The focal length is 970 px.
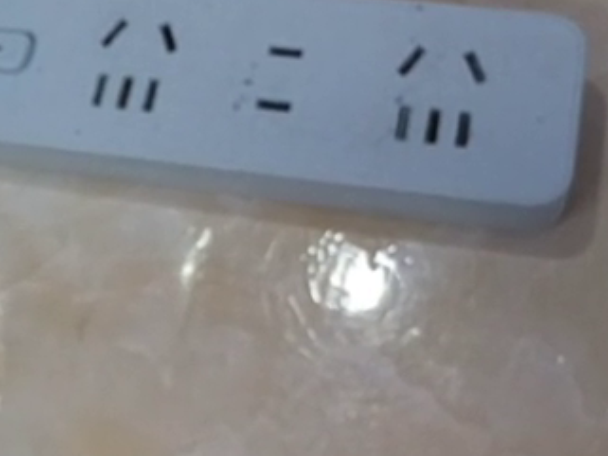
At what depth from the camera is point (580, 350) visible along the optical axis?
206 millimetres

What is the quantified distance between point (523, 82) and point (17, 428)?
5.71 inches

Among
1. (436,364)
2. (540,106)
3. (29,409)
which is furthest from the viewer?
(29,409)

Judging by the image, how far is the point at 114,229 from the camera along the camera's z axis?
239 millimetres

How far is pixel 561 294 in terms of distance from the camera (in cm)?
21.0

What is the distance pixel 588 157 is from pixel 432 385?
0.063 meters

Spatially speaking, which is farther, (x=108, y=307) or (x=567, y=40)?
(x=108, y=307)

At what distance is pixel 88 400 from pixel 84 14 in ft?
0.300

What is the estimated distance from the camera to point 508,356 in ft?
0.687

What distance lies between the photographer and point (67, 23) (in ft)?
0.735

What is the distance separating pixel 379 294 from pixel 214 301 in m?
0.039

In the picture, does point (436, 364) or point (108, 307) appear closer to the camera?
point (436, 364)

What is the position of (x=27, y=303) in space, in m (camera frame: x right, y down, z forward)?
(-0.069, 0.019, 0.240)

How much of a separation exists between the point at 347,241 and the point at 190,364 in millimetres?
47

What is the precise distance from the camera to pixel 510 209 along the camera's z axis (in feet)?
0.639

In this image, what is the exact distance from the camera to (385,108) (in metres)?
0.200

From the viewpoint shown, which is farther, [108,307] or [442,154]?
[108,307]

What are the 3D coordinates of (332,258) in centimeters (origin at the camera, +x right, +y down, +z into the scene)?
(0.7, 0.7, 22.4)

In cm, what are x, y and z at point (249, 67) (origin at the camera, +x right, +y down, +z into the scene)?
(-1.2, -3.5, 21.0)

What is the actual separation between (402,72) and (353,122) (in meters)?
0.015

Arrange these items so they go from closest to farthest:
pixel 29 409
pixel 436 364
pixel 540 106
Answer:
pixel 540 106
pixel 436 364
pixel 29 409

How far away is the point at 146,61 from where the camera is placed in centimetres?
21.6

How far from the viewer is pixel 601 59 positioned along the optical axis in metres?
0.220
